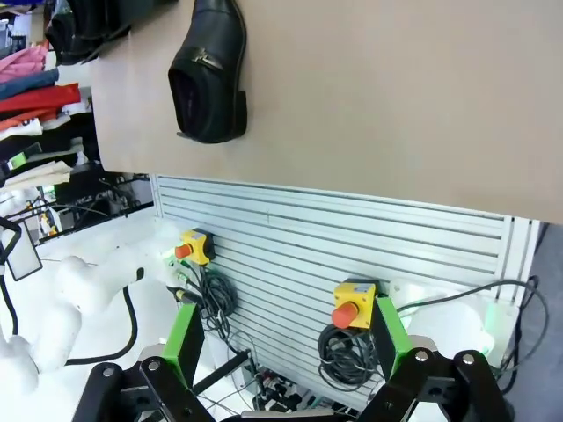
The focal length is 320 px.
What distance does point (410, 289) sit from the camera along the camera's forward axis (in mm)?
533

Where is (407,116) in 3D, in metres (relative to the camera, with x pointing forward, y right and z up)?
(0.329, 0.142, 0.114)

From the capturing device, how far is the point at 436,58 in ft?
0.933

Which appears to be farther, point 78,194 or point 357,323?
point 78,194

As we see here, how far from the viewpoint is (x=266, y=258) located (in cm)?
75.7

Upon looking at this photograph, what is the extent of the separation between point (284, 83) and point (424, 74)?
0.635 ft

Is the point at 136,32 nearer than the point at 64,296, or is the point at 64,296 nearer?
the point at 136,32

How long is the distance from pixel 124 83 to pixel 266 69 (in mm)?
484

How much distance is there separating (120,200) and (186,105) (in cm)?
301.9

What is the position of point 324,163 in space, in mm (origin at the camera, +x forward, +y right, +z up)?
(420, 57, 72)

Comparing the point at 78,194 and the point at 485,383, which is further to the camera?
the point at 78,194

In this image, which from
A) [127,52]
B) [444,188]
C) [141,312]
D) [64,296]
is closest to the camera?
[444,188]

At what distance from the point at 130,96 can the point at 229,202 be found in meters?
0.372

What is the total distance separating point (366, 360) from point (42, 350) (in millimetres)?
857

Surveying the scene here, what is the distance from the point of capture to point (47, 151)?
1492 millimetres

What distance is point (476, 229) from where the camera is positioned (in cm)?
43.2

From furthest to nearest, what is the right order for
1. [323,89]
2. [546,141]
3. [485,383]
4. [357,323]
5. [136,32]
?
[136,32]
[357,323]
[323,89]
[546,141]
[485,383]

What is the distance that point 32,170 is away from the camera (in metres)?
1.464

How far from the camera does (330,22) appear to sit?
0.344 metres

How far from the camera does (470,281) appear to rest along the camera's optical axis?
457mm

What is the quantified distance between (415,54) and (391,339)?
0.314m

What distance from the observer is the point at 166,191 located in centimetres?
96.6

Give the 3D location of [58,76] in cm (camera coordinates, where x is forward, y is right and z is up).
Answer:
(145.4, -134.7, 84.7)
